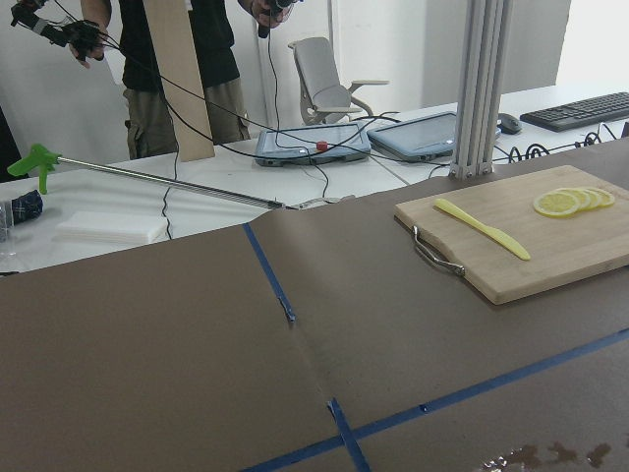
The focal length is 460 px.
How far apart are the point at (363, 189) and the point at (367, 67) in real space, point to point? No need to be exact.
approx. 73 in

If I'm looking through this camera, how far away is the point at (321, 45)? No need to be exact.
approx. 87 in

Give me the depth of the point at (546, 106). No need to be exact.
approx. 57 in

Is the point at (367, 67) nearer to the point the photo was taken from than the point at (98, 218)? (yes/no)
no

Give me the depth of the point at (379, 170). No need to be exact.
approx. 43 in

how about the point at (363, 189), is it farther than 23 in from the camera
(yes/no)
yes

